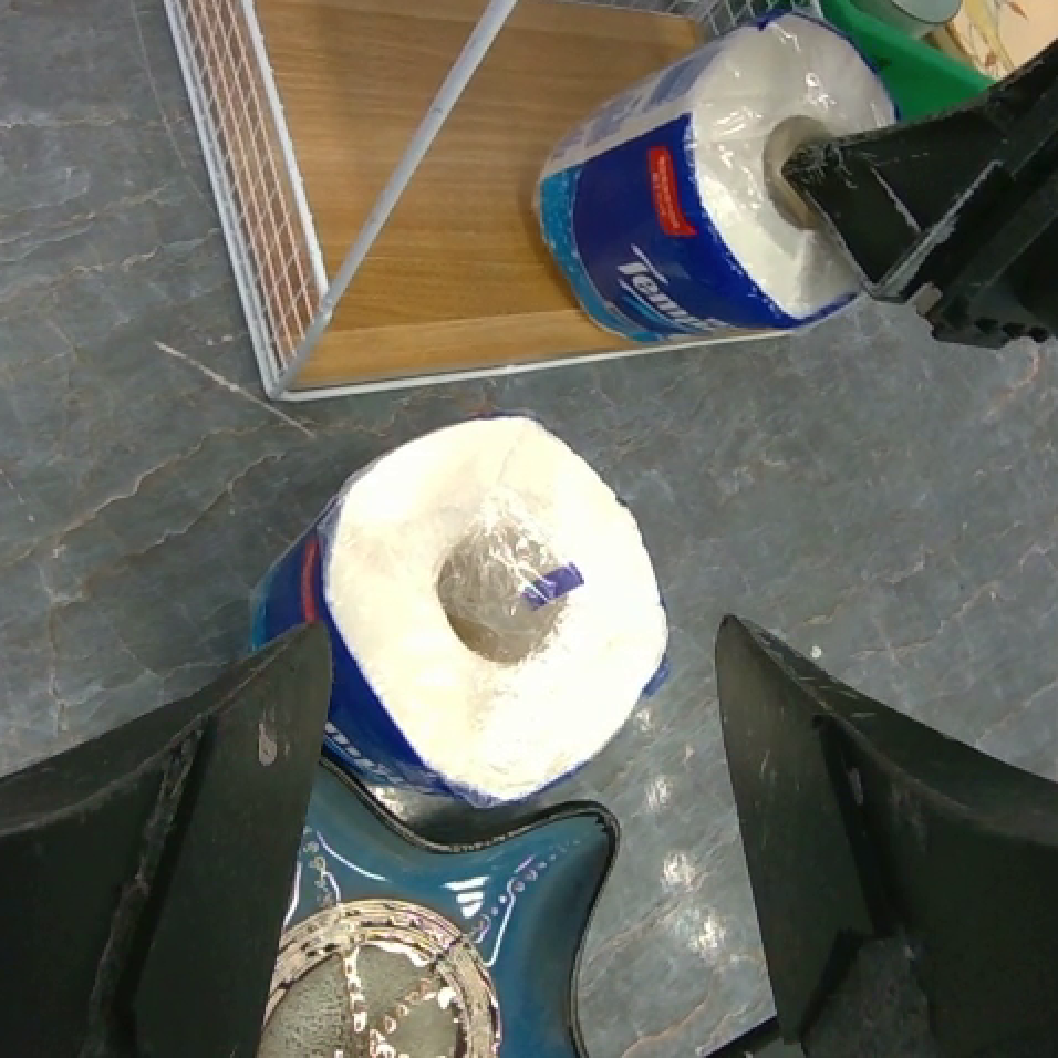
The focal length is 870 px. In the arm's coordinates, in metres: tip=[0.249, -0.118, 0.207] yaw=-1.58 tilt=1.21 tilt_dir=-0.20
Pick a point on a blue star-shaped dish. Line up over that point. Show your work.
Blue star-shaped dish: pixel (481, 924)
Where the gripper would land: (375, 687)
Error right in the image ≈ 0.077 m
Error up in the image ≈ -0.074 m
Image right, in the arm's axes = (cos(yaw), sin(yaw)) = (cos(-1.58), sin(-1.58)) = (-0.009, -1.000)
Image up, in the arm's axes = (-sin(yaw), cos(yaw)) = (1.000, -0.009)
Move = error right * image right + error up * image up = 0.077 * (-0.009, -1.000) + (-0.074) * (1.000, -0.009) = (-0.075, -0.076) m
Goal = tip + move = (0.249, -0.118) + (-0.075, -0.076) = (0.174, -0.194) m
Length of the move = sqrt((-0.075)^2 + (-0.076)^2) = 0.107 m
Already lined up (within 0.02 m)? 0.107 >= 0.02, so no
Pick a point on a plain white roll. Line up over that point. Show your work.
Plain white roll: pixel (490, 499)
Where the gripper would land: (375, 687)
Error right in the image ≈ 0.031 m
Error up in the image ≈ 0.055 m
Image right, in the arm's axes = (cos(yaw), sin(yaw)) = (cos(-1.58), sin(-1.58)) = (-0.009, -1.000)
Image up, in the arm's axes = (-sin(yaw), cos(yaw)) = (1.000, -0.009)
Move = error right * image right + error up * image up = 0.031 * (-0.009, -1.000) + 0.055 * (1.000, -0.009) = (0.055, -0.031) m
Goal = tip + move = (0.249, -0.118) + (0.055, -0.031) = (0.304, -0.149) m
Length of the move = sqrt(0.055^2 + (-0.031)^2) = 0.063 m
Already lined up (within 0.02 m)? 0.063 >= 0.02, so no
